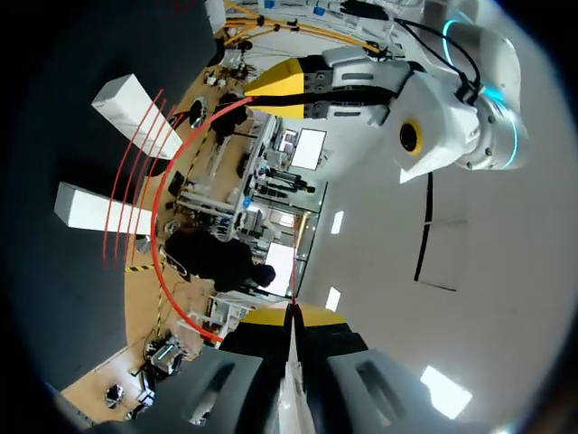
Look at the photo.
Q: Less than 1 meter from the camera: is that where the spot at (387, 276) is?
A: no
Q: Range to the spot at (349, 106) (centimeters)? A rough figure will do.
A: approx. 14 centimeters
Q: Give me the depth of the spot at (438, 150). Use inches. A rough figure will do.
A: approx. 4 inches
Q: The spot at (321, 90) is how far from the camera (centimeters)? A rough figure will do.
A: approx. 12 centimeters
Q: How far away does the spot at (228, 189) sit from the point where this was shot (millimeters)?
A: approx. 3681 millimeters
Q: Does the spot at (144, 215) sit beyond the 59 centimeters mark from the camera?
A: no
